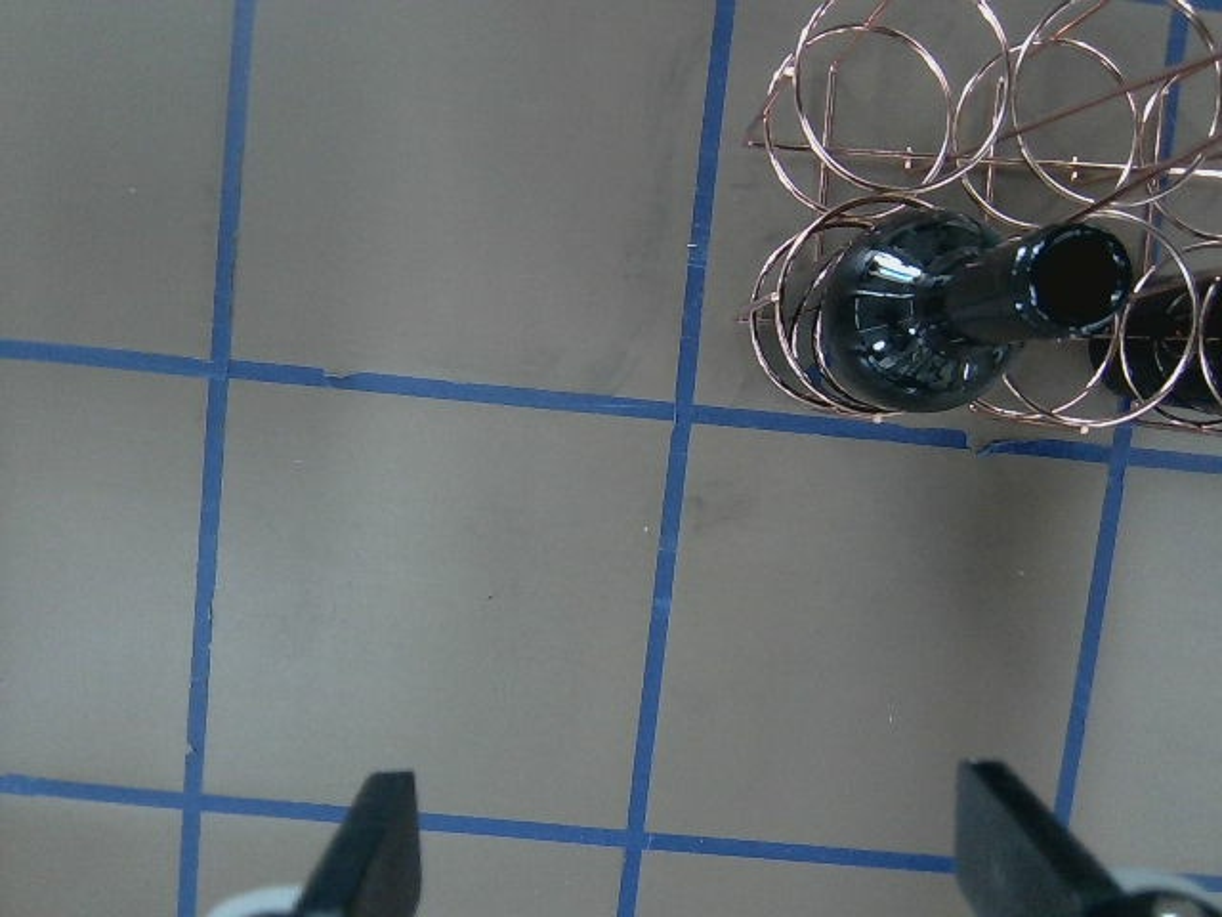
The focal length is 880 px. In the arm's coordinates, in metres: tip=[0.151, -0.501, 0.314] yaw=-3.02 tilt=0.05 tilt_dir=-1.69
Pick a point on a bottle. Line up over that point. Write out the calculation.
Bottle: pixel (930, 304)
Where the gripper would land: (633, 541)
Gap right in the image ≈ 0.090 m
Gap up in the image ≈ 0.100 m
Image right, in the arm's axes = (cos(yaw), sin(yaw)) = (cos(-3.02), sin(-3.02)) = (-0.993, -0.121)
Image up, in the arm's axes = (-sin(yaw), cos(yaw)) = (0.121, -0.993)
Move = gap right × image right + gap up × image up = 0.090 × (-0.993, -0.121) + 0.100 × (0.121, -0.993) = (-0.077, -0.110) m
Goal = tip + move = (0.151, -0.501) + (-0.077, -0.110) = (0.074, -0.611) m
Length of the move = √((-0.077)² + (-0.110)²) = 0.134 m
Already lined up (within 0.02 m)? 0.134 ≥ 0.02, so no
